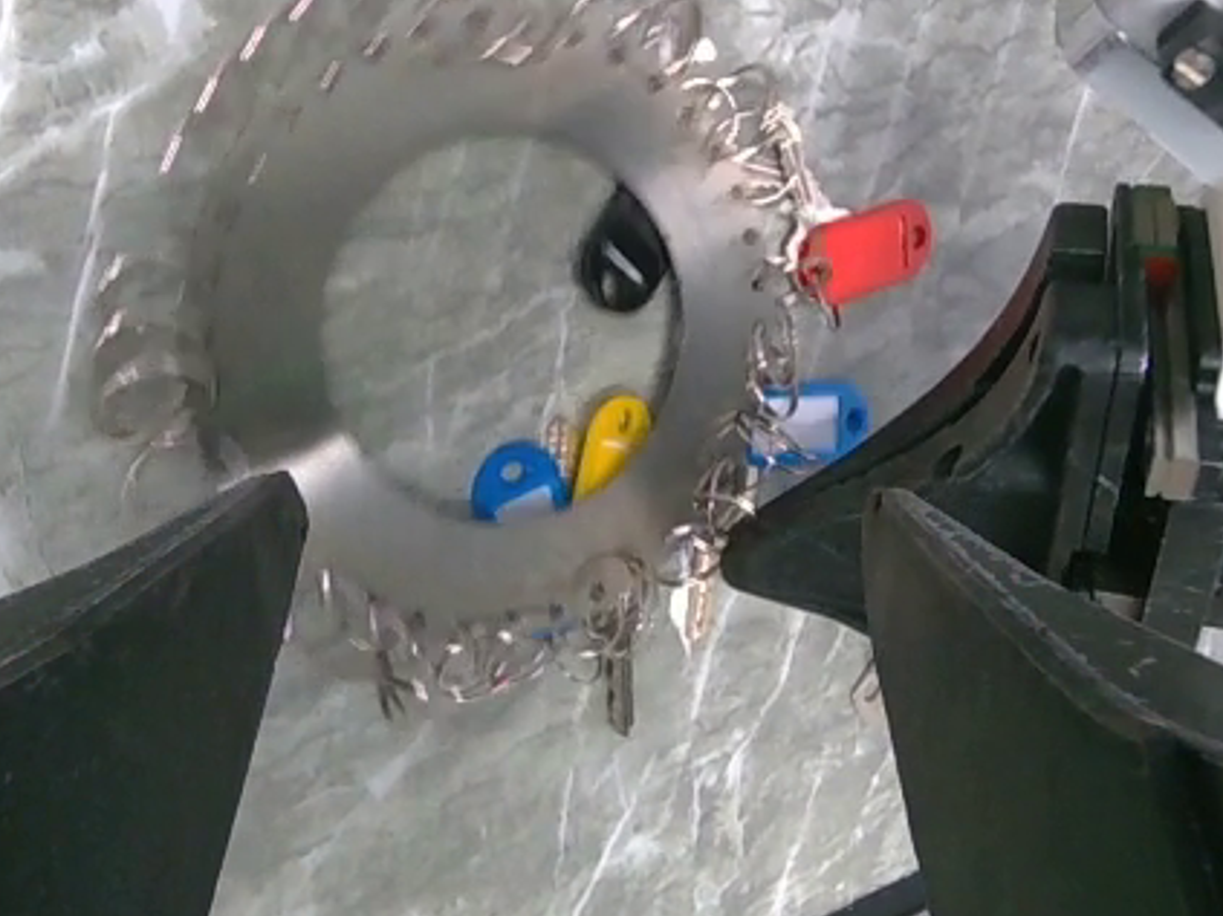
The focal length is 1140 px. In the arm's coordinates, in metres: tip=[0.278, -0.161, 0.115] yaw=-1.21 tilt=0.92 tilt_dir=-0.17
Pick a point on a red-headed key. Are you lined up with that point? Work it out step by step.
Red-headed key: pixel (865, 252)
Going straight down, the gripper lands at: (321, 397)
Offset right in the picture: about 0.144 m
Offset up in the picture: about 0.029 m
Picture right, in the arm's axes = (cos(yaw), sin(yaw)) = (cos(-1.21), sin(-1.21)) = (0.353, -0.936)
Picture up, in the arm's axes = (-sin(yaw), cos(yaw)) = (0.936, 0.353)
Move = offset right * picture right + offset up * picture up = 0.144 * (0.353, -0.936) + 0.029 * (0.936, 0.353) = (0.078, -0.125) m
Goal = tip + move = (0.278, -0.161) + (0.078, -0.125) = (0.356, -0.286) m
Length of the move = sqrt(0.078^2 + (-0.125)^2) = 0.147 m
Lined up (within 0.02 m)? 0.147 >= 0.02, so no
